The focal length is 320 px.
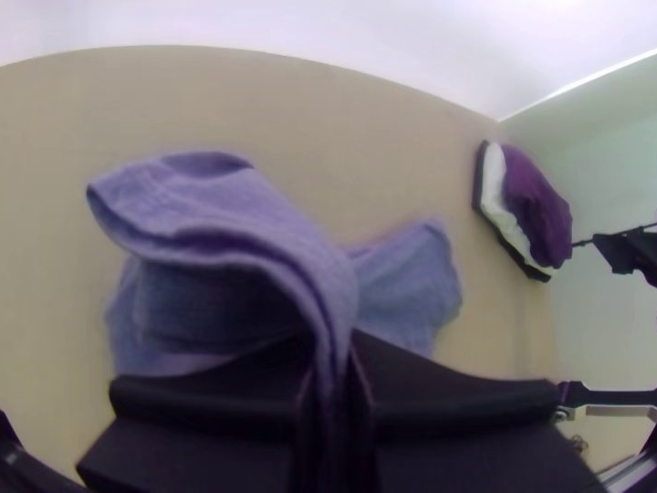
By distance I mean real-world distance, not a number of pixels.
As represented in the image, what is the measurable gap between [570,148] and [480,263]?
5.640ft

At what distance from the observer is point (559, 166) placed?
1.579 meters

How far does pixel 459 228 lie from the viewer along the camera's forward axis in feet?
1.589

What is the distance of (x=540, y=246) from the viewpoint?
542mm

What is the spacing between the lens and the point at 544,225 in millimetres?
509

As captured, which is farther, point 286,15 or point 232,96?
point 286,15

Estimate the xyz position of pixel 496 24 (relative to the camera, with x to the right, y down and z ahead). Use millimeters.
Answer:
(355, -476, 473)

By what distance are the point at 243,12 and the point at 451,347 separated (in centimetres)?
59.3

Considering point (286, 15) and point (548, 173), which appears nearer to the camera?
point (286, 15)

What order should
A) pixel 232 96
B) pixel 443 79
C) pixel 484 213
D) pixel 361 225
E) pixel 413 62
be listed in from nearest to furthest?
pixel 232 96 → pixel 361 225 → pixel 484 213 → pixel 413 62 → pixel 443 79

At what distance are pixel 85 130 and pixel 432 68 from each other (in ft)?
2.301

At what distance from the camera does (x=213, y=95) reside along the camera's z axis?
298mm

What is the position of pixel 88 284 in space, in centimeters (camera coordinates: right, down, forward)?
(-19.7, 3.0, 20.2)

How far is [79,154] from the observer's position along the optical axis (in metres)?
0.211

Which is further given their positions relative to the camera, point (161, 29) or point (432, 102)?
point (432, 102)

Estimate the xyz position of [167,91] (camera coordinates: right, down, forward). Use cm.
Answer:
(-16.8, -16.2, 26.9)

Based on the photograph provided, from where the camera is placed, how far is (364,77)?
0.441 metres

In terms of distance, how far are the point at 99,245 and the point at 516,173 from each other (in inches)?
24.03

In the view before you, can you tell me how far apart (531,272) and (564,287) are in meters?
1.023

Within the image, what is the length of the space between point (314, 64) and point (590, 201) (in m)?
1.965

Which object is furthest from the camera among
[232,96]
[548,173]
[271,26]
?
[548,173]

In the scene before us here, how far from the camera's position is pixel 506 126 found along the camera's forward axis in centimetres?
103.7

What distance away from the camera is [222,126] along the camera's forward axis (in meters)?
0.297
